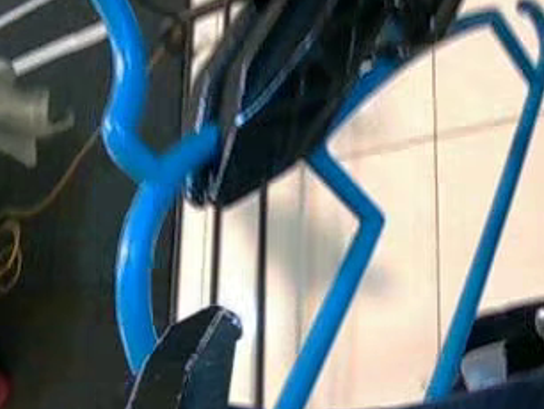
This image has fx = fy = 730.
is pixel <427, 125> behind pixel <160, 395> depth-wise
yes
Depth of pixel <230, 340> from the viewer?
Estimated at 101mm.
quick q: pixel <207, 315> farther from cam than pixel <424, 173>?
no
